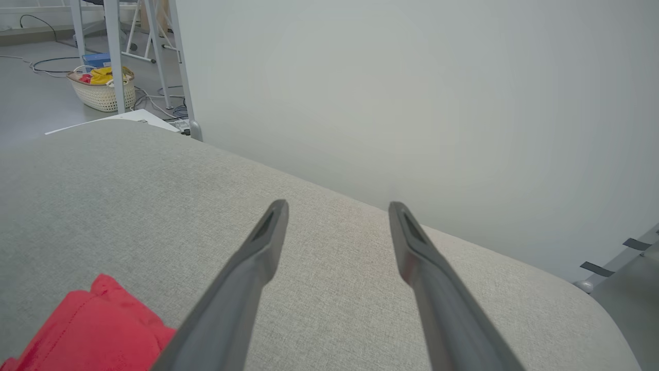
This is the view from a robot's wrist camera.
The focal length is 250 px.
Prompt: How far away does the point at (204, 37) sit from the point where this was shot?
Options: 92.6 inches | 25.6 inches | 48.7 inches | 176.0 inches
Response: 25.6 inches

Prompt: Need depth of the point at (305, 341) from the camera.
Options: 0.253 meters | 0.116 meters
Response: 0.253 meters

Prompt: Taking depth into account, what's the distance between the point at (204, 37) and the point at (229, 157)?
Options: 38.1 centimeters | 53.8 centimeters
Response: 38.1 centimeters

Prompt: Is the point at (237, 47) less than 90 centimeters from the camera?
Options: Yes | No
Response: Yes

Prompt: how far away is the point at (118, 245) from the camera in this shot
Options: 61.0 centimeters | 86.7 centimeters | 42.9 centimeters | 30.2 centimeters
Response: 30.2 centimeters

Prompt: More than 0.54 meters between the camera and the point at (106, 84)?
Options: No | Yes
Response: Yes

